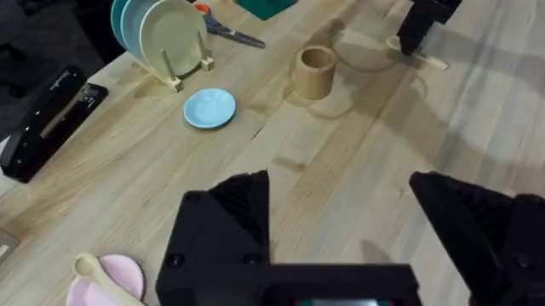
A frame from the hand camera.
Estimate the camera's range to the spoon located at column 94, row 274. That's 33.3 centimetres.
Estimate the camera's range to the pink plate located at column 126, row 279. That's 33.9 centimetres.
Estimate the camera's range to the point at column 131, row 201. That's 40.1 centimetres.
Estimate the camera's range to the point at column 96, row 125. That's 47.4 centimetres.
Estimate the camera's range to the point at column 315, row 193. That's 39.6 centimetres.
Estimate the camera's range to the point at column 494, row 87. That's 48.5 centimetres.
